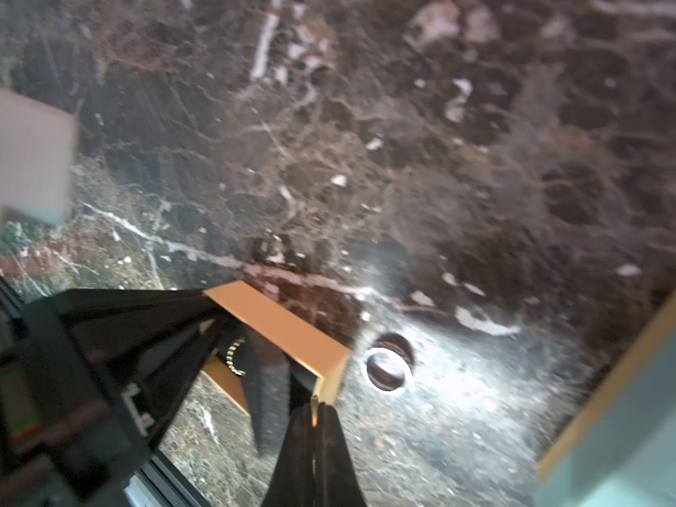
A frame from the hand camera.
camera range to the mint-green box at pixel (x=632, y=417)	85 mm.
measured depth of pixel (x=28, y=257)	290 mm.
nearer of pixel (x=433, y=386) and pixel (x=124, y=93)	Pixel (x=433, y=386).
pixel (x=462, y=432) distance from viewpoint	129 mm.
